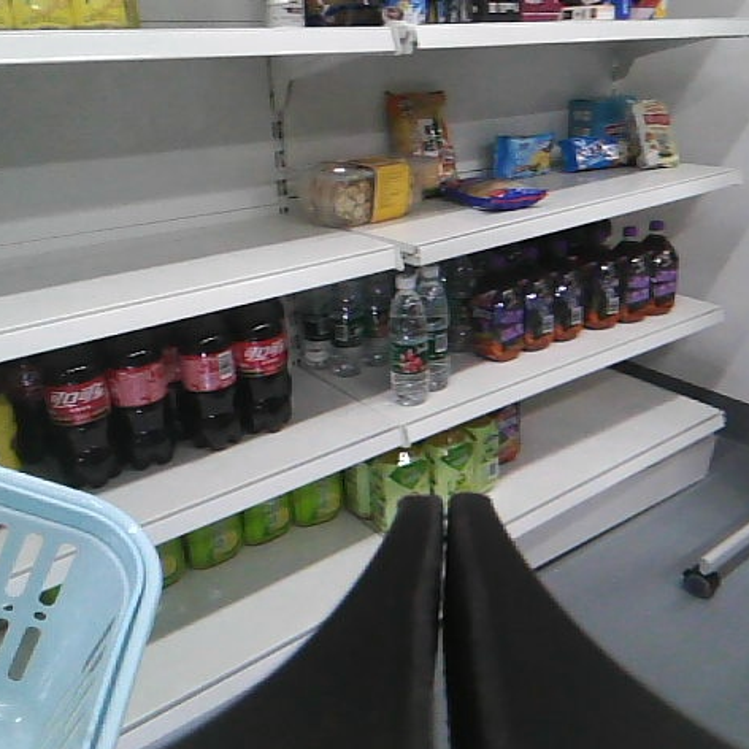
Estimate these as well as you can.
I need the distance from the fingertips to the basket at pixel (8, 667). Measure in centimetres. Digits only.
38.4

